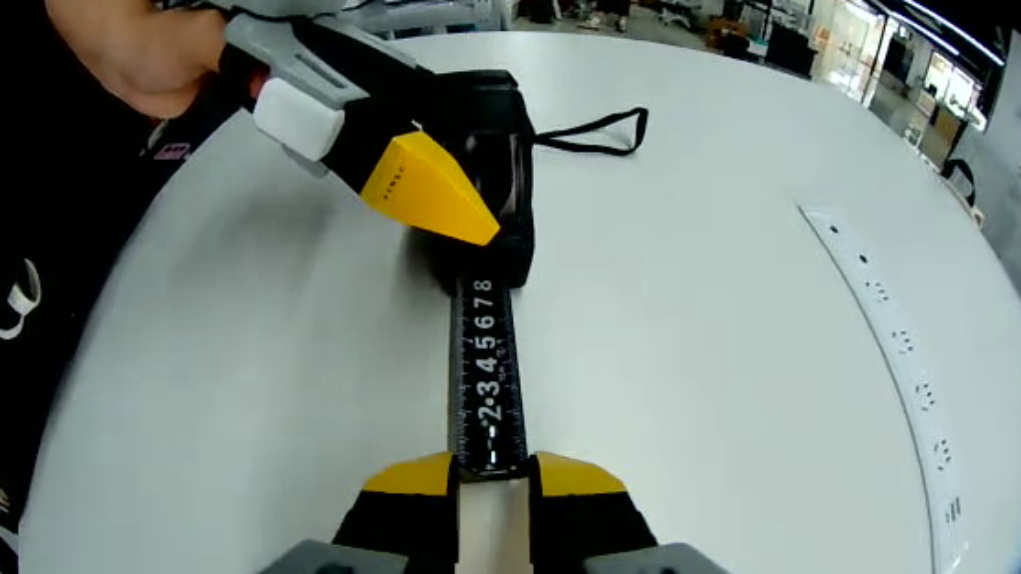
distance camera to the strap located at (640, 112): 25.4 centimeters
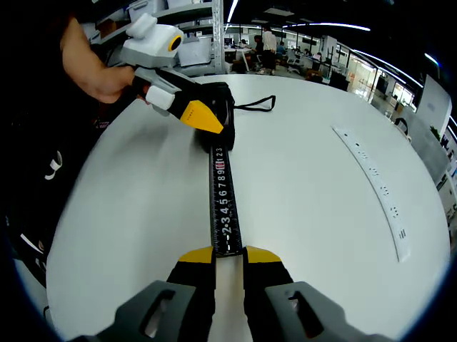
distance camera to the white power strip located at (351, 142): 23.0 centimeters
